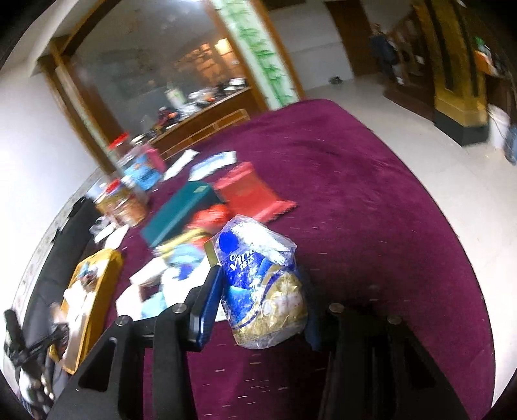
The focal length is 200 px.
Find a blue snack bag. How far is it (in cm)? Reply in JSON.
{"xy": [262, 302], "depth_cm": 9.0}
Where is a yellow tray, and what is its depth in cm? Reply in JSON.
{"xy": [108, 276], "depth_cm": 32.5}
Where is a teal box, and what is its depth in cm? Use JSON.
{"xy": [196, 196], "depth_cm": 31.2}
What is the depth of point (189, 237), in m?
0.245
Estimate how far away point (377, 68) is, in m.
2.780
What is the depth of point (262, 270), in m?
0.099
